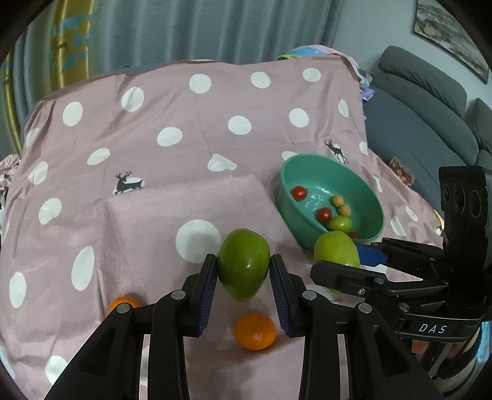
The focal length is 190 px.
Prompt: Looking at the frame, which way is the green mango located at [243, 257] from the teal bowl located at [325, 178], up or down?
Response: down

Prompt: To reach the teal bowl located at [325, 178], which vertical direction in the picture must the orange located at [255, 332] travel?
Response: up

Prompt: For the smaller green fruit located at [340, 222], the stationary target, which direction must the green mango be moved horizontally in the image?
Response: right

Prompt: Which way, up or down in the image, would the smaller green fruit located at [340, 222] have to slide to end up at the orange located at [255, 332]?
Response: down

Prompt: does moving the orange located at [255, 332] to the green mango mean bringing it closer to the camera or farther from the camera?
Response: closer

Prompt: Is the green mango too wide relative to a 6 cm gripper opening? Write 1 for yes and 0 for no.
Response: 0

